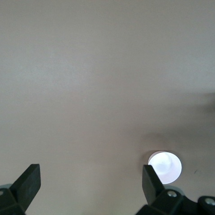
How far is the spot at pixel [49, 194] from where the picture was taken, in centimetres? 66.7
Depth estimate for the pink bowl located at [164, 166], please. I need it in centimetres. 63.8
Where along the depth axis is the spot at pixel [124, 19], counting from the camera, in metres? 0.589
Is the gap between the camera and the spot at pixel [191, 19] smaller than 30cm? No
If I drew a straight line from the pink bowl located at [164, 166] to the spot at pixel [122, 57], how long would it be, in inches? 16.4
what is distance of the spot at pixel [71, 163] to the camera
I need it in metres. 0.651
